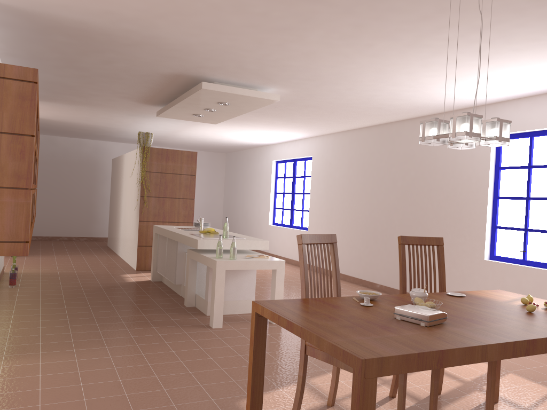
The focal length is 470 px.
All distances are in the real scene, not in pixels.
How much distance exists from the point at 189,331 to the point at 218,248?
0.84 meters

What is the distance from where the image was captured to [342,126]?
7544 millimetres

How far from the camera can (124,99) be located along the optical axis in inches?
250

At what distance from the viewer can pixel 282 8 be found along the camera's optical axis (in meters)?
3.09

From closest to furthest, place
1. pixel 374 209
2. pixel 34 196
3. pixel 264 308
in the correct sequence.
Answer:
pixel 264 308 < pixel 34 196 < pixel 374 209

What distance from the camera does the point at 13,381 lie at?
301 cm

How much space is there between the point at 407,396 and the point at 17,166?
9.59 ft

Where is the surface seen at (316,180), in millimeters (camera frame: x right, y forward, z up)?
(798, 8796, 451)

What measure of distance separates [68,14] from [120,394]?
2.64m

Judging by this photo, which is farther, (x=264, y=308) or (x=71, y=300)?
(x=71, y=300)

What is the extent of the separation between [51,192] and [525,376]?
10.6 m

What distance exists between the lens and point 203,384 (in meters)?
3.14

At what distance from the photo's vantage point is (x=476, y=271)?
550 cm

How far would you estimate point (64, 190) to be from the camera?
11416 millimetres

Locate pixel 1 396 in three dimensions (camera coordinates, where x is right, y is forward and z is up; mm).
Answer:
(-1600, 2785, -1129)

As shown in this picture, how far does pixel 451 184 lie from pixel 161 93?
12.4 ft

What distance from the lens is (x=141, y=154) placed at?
758 centimetres

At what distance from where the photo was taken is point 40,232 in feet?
36.8

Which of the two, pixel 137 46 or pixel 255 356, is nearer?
pixel 255 356

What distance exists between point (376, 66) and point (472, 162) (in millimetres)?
2119

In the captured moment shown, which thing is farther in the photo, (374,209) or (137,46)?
(374,209)

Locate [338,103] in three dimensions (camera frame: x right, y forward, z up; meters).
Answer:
(0.81, 5.86, 1.26)

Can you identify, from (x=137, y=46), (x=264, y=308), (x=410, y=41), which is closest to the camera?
(x=264, y=308)
